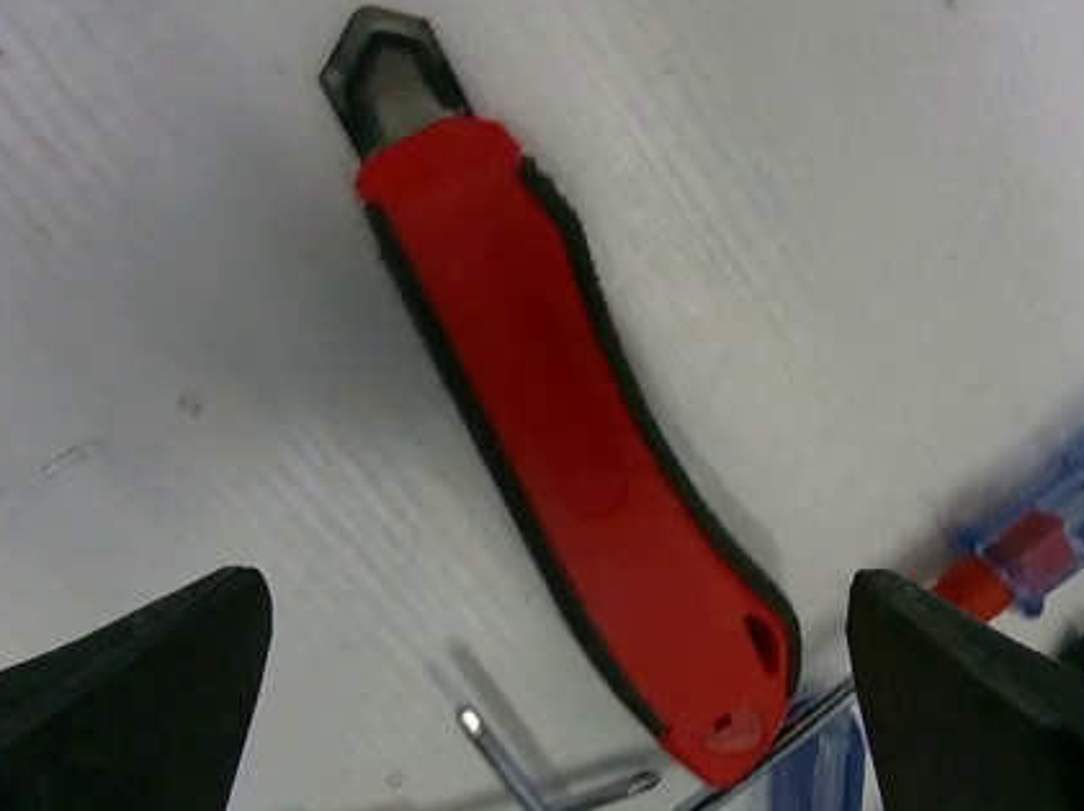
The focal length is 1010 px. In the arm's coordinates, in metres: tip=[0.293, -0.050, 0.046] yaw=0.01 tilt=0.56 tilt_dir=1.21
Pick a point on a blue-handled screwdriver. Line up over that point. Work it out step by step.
Blue-handled screwdriver: at (820, 781)
Where the gripper would land: (522, 509)
Offset right in the picture ≈ 0.065 m
Offset up in the picture ≈ -0.075 m
Picture right, in the arm's axes = (cos(yaw), sin(yaw)) = (cos(0.01), sin(0.01)) = (1.000, 0.010)
Picture up, in the arm's axes = (-sin(yaw), cos(yaw)) = (-0.010, 1.000)
Move = offset right * picture right + offset up * picture up = 0.065 * (1.000, 0.010) + (-0.075) * (-0.010, 1.000) = (0.066, -0.074) m
Target = tip + move = (0.293, -0.050) + (0.066, -0.074) = (0.359, -0.124) m
Length of the move = sqrt(0.066^2 + (-0.074)^2) = 0.099 m
Already lined up (within 0.02 m)? 0.099 >= 0.02, so no
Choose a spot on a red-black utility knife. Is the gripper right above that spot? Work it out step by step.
Red-black utility knife: at (686, 626)
Where the gripper would land: (522, 509)
Offset right in the picture ≈ 0.031 m
Offset up in the picture ≈ -0.026 m
Picture right, in the arm's axes = (cos(yaw), sin(yaw)) = (cos(0.01), sin(0.01)) = (1.000, 0.010)
Picture up, in the arm's axes = (-sin(yaw), cos(yaw)) = (-0.010, 1.000)
Move = offset right * picture right + offset up * picture up = 0.031 * (1.000, 0.010) + (-0.026) * (-0.010, 1.000) = (0.031, -0.026) m
Target = tip + move = (0.293, -0.050) + (0.031, -0.026) = (0.324, -0.076) m
Length of the move = sqrt(0.031^2 + (-0.026)^2) = 0.040 m
Lined up (within 0.02 m)? 0.040 >= 0.02, so no
